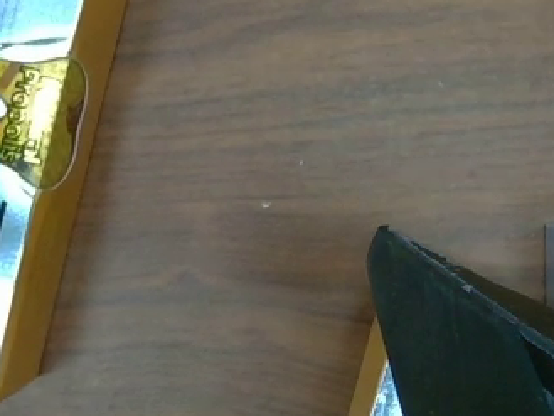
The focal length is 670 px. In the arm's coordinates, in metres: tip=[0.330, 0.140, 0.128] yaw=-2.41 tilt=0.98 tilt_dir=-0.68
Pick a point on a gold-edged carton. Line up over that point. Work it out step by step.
Gold-edged carton: pixel (27, 130)
Spot straight below the gripper: (249, 235)
Offset right in the image ≈ -0.075 m
Offset up in the image ≈ 0.039 m
Image right, in the arm's axes = (cos(yaw), sin(yaw)) = (cos(-2.41), sin(-2.41)) = (-0.744, -0.668)
Image up, in the arm's axes = (-sin(yaw), cos(yaw)) = (0.668, -0.744)
Move = offset right * image right + offset up * image up = -0.075 * (-0.744, -0.668) + 0.039 * (0.668, -0.744) = (0.082, 0.021) m
New position = tip + move = (0.330, 0.140) + (0.082, 0.021) = (0.412, 0.161) m
Distance to move = sqrt(0.082^2 + 0.021^2) = 0.085 m
Lined up already (within 0.02 m)? 0.085 >= 0.02, so no
